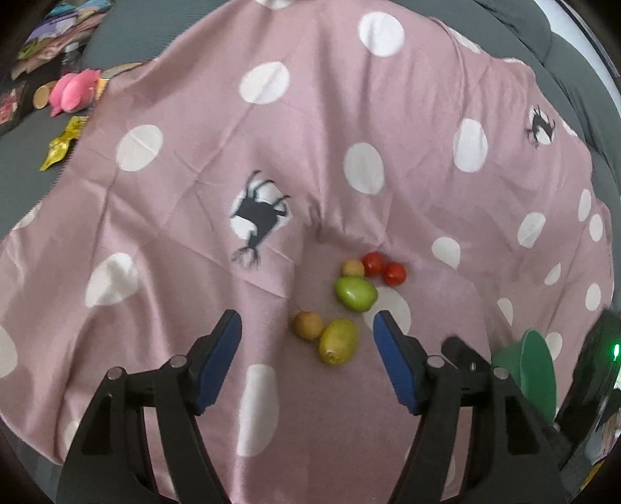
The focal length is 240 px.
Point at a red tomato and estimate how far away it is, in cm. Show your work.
Position in the image: (373, 261)
Edges: (369, 253), (376, 275)
Span in the image = √((376 − 369)² + (275 − 253)²) = 23 px
Actual span ≈ 2.7 cm
Depth = focal length × actual span ÷ span in the image = 240 × 2.7 ÷ 23 = 28.2 cm
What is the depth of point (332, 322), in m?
0.199
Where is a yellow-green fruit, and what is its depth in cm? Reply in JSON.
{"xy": [339, 338], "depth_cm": 18.5}
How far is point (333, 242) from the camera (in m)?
0.271
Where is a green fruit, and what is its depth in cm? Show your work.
Position in the image: (356, 294)
Edges: (337, 280), (372, 305)
Span in the image = √((372 − 337)² + (305 − 280)²) = 43 px
Actual span ≈ 4.3 cm
Depth = focal length × actual span ÷ span in the image = 240 × 4.3 ÷ 43 = 24.0 cm
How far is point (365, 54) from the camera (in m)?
0.218
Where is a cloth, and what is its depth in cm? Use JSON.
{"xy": [415, 145], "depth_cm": 27.2}
